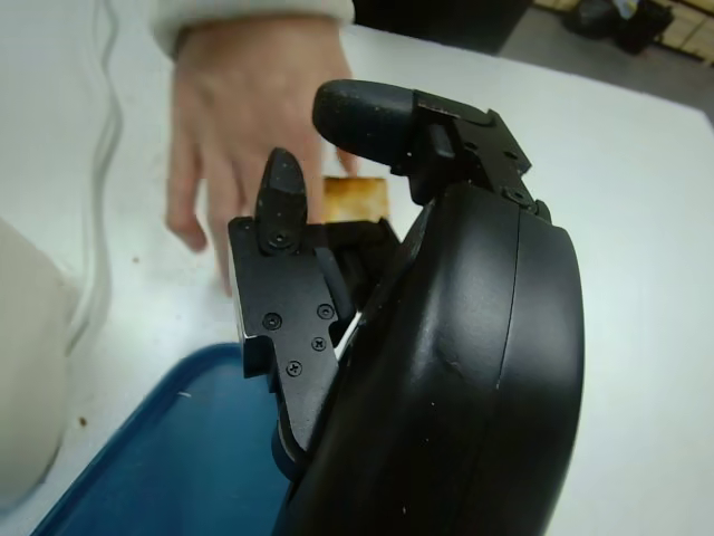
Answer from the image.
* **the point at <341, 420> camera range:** 6.1 centimetres
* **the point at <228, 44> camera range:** 15.5 centimetres
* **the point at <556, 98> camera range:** 39.7 centimetres
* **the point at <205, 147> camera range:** 16.6 centimetres
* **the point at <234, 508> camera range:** 15.6 centimetres
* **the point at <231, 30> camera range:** 15.4 centimetres
